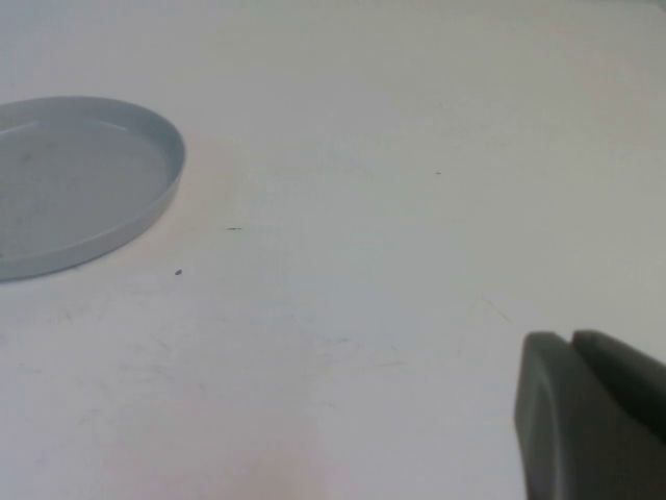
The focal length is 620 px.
Can you estimate how far the surface at (181, 376) is from the surface at (438, 175)? (Unit: mm) -> 210
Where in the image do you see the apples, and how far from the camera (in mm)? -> not found
Find a grey-blue plate. Give the pixel, then the depth in mm. -> (74, 177), 372 mm
Quick one: the surface at (308, 450) or the surface at (153, 129), which is farther out from the camera? -> surface at (153, 129)
